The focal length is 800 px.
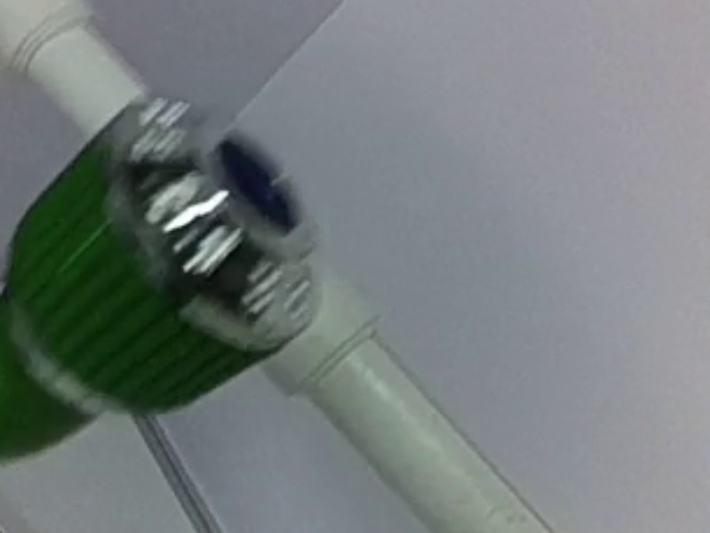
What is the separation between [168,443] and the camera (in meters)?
0.755

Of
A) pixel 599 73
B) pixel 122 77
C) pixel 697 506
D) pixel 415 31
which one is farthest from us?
pixel 415 31

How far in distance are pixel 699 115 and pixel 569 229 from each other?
0.138 m

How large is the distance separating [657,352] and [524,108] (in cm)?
22.4

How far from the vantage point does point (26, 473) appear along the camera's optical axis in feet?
1.942

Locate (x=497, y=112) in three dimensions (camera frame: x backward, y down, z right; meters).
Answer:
(-0.652, -0.128, 0.117)

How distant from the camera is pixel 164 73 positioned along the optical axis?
679 mm

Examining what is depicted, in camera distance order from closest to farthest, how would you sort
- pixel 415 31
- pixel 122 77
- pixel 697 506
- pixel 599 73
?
pixel 122 77, pixel 697 506, pixel 599 73, pixel 415 31

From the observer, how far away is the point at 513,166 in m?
0.641

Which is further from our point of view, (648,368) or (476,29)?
(476,29)

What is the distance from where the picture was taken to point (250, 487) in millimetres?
715

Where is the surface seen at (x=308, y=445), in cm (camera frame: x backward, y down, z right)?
(-69.3, 15.7, -4.1)

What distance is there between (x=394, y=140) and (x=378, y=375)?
0.511 metres

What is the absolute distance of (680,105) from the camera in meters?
0.581

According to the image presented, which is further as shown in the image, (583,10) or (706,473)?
(583,10)

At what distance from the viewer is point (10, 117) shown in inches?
24.12

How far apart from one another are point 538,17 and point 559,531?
418 mm

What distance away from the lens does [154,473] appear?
0.709 meters

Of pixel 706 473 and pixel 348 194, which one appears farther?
pixel 348 194

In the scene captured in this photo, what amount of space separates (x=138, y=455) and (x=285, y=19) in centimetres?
42.3

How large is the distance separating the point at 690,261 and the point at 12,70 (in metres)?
0.499

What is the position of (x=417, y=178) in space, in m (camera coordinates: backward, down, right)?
(-0.679, -0.075, 0.053)

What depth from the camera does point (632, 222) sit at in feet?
1.934
